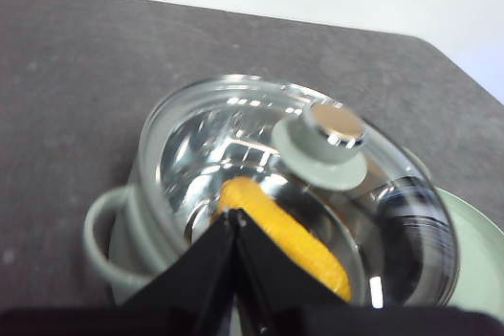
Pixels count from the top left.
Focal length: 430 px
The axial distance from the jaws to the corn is 17.9cm.
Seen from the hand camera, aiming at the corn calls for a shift down.
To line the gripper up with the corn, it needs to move 4.0cm right.
